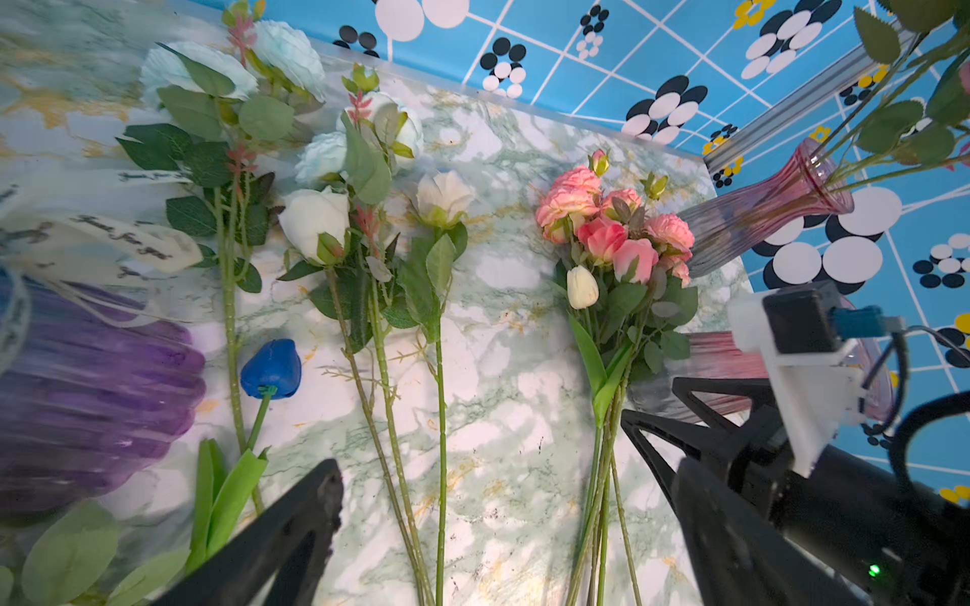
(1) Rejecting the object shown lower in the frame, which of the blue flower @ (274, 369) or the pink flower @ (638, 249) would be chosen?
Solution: the pink flower
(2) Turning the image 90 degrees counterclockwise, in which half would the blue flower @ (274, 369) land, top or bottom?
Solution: bottom
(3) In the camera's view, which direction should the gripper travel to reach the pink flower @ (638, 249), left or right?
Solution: right
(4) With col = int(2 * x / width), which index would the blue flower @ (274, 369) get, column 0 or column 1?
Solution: column 0
